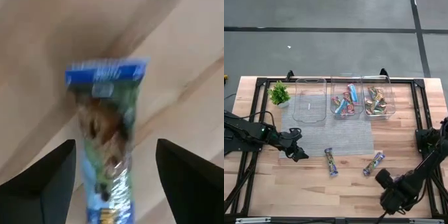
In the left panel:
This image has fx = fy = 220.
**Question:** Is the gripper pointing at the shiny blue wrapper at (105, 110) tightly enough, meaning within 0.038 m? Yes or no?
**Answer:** yes

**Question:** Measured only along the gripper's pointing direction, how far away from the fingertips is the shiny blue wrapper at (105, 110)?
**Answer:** around 1.4 cm

